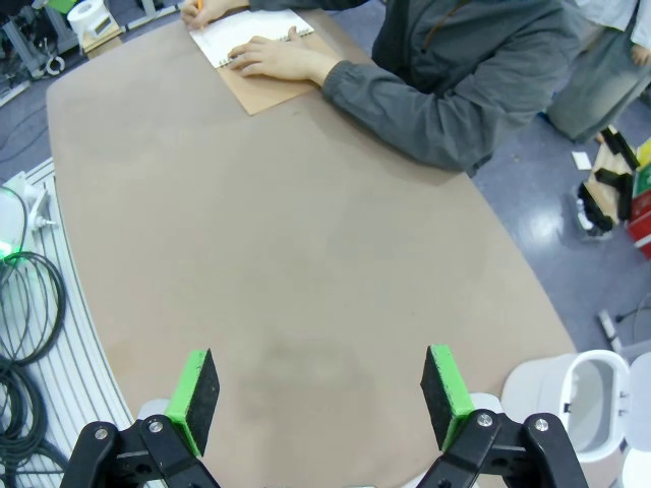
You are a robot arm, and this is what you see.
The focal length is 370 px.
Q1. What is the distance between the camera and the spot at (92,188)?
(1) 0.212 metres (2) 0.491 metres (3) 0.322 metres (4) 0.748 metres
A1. (2) 0.491 metres

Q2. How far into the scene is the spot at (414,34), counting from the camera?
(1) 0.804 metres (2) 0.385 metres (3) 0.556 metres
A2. (3) 0.556 metres

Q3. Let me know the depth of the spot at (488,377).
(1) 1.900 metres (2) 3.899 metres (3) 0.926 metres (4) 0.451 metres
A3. (4) 0.451 metres

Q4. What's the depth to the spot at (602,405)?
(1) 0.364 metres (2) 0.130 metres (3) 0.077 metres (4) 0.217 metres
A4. (1) 0.364 metres

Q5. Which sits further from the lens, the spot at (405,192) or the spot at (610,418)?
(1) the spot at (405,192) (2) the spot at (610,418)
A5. (1) the spot at (405,192)

